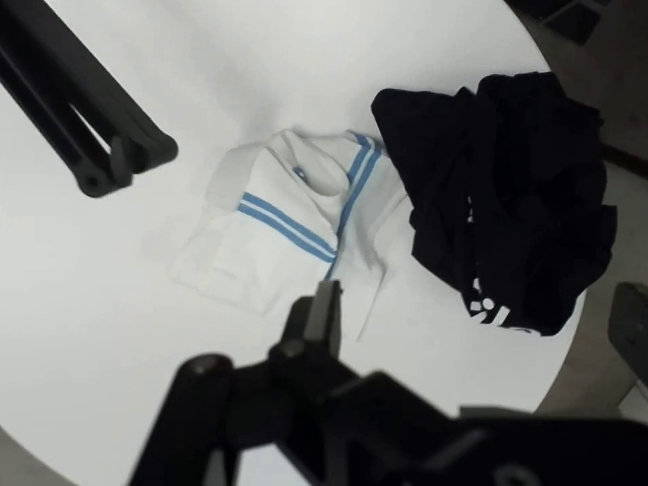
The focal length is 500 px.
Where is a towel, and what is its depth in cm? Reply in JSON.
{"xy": [285, 249], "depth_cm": 59.7}
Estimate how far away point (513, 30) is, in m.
0.534
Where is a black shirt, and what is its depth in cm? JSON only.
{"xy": [514, 190], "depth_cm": 51.9}
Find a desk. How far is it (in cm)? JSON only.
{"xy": [50, 290], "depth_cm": 66.7}
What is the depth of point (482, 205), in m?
0.554
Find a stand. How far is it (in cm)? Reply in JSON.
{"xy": [50, 75], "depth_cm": 35.0}
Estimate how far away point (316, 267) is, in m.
0.596
